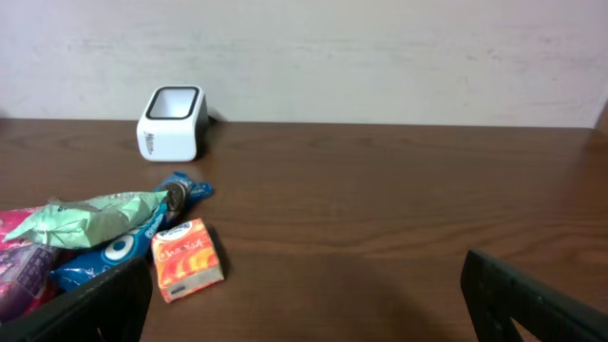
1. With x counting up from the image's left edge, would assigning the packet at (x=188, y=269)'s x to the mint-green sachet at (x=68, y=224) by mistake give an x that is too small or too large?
Too large.
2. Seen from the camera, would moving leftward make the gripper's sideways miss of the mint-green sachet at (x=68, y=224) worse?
No.
